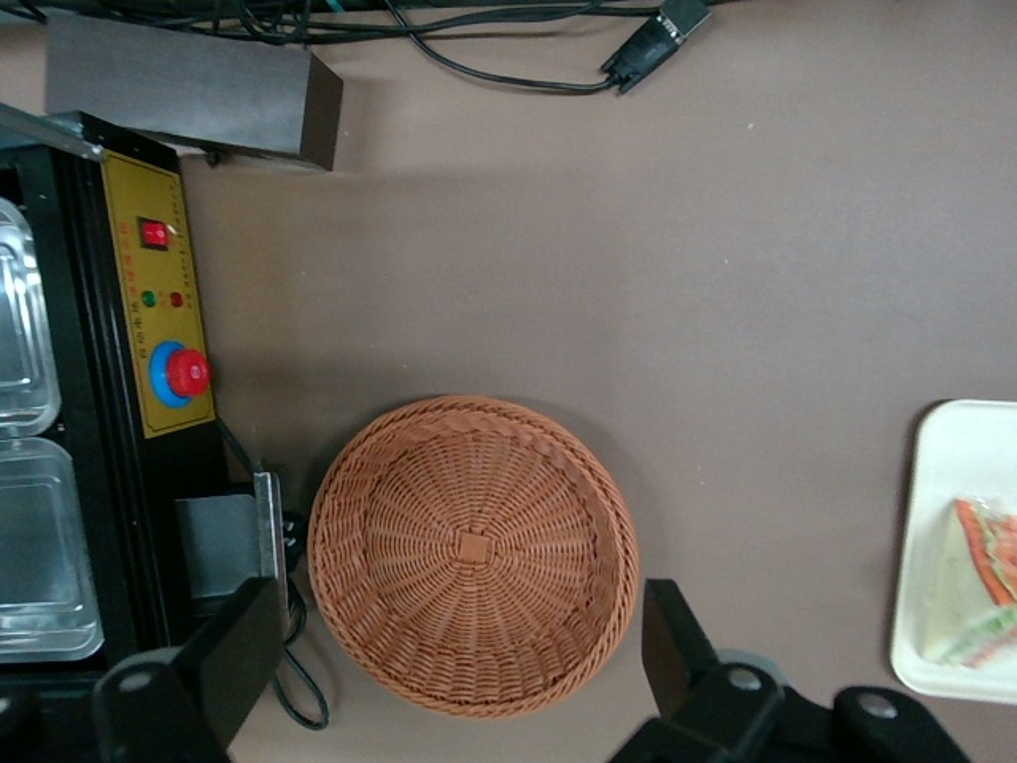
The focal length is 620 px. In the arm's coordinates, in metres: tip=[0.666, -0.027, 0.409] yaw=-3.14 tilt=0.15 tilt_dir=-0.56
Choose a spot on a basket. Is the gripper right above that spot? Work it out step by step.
Basket: pixel (474, 553)
Going straight down, the gripper lands at: (548, 416)
Gap right in the image ≈ -0.072 m
Gap up in the image ≈ -0.133 m
Image right, in the arm's axes = (cos(yaw), sin(yaw)) = (cos(-3.14), sin(-3.14)) = (-1.000, -0.002)
Image up, in the arm's axes = (-sin(yaw), cos(yaw)) = (0.002, -1.000)
Move = gap right × image right + gap up × image up = -0.072 × (-1.000, -0.002) + (-0.133) × (0.002, -1.000) = (0.072, 0.133) m
New position = tip + move = (0.666, -0.027) + (0.072, 0.133) = (0.738, 0.106) m
Distance to move = √(0.072² + 0.133²) = 0.151 m
Lined up (within 0.02 m)? 0.151 ≥ 0.02, so no
